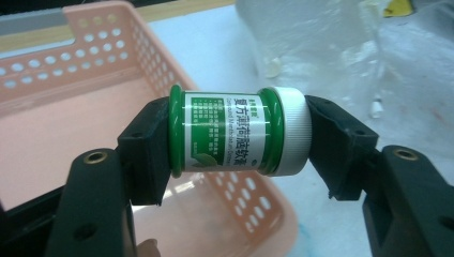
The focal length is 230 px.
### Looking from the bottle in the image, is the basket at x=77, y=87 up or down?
Up

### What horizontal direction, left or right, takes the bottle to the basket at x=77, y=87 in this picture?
Left

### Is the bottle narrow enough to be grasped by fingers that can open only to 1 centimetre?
No

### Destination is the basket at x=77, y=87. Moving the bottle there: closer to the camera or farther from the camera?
Farther

